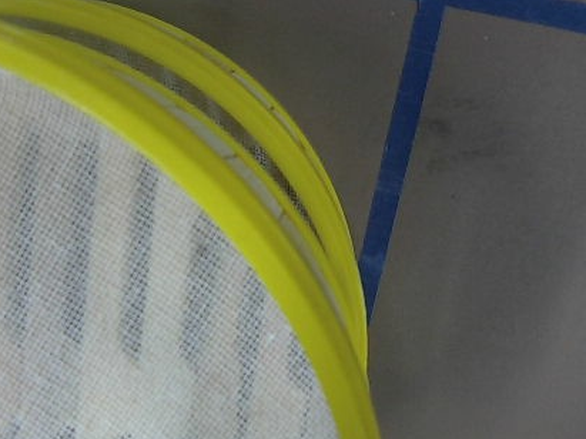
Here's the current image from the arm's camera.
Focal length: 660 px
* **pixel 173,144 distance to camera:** 4.6 in
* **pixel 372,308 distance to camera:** 10.5 in
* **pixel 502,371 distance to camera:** 10.7 in
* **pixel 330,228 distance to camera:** 7.5 in
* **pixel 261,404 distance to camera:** 6.6 in
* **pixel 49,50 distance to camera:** 4.7 in
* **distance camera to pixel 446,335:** 10.6 in
